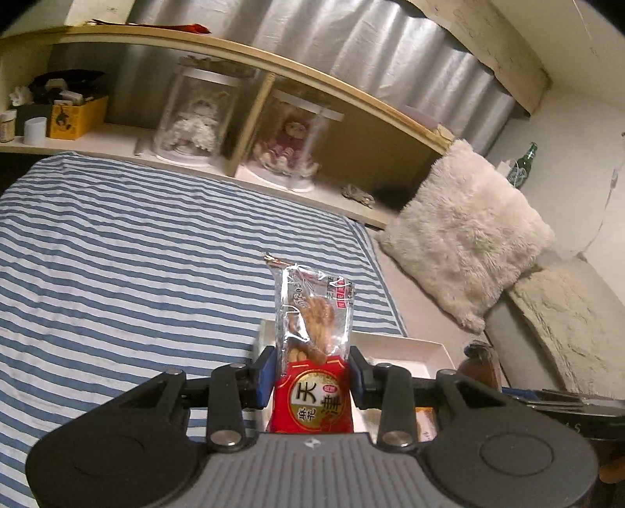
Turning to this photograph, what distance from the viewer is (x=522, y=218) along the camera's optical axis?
22.11 inches

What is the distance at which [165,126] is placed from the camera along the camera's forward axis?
1.672 feet

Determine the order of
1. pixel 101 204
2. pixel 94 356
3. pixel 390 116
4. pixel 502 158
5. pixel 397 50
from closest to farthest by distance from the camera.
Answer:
pixel 94 356 < pixel 101 204 < pixel 390 116 < pixel 397 50 < pixel 502 158

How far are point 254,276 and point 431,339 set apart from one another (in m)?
0.38

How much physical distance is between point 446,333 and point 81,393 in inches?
26.62

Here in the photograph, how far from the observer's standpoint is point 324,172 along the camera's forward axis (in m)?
0.88

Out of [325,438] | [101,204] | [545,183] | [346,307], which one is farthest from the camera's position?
[545,183]

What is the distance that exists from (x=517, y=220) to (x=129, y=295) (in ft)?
2.57

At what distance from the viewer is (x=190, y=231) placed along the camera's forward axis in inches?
17.45

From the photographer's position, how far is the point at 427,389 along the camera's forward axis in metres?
0.09

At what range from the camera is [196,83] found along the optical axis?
1.566ft

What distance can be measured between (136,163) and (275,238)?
0.36 metres

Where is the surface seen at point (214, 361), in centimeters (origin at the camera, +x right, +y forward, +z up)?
(-11.5, 32.6, -9.0)

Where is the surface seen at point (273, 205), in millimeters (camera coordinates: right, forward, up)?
(-82, 614, 173)

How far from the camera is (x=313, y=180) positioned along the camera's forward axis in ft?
2.42

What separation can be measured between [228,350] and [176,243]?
19.1cm

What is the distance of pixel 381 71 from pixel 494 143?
2.232ft

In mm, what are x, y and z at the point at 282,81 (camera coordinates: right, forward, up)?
(-65, 540, 458)

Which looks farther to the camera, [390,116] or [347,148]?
[347,148]

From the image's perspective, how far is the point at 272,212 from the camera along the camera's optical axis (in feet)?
1.95

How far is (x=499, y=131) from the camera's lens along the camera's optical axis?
0.97m

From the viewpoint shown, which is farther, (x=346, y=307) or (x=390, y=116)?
(x=390, y=116)

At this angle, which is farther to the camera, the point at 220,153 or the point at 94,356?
the point at 220,153
